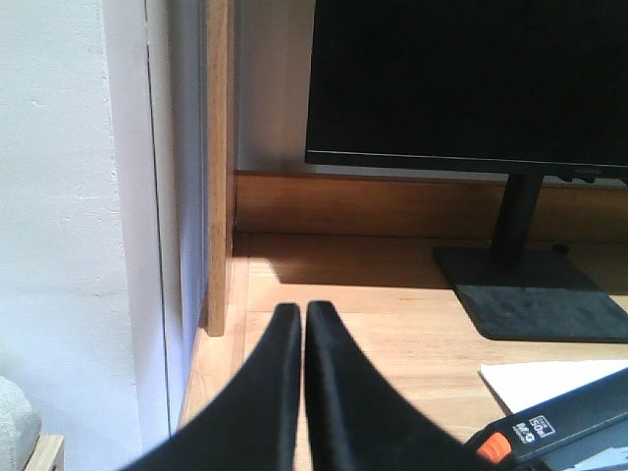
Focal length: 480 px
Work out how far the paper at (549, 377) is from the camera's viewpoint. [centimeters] approx. 42.1 centimeters
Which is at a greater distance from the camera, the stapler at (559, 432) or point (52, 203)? point (52, 203)
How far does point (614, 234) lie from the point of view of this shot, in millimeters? approx. 682 millimeters
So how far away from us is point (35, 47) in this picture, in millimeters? approx. 347 millimeters
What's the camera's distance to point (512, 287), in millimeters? approx. 543 millimeters
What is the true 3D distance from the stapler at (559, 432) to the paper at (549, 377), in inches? approx. 3.8 inches
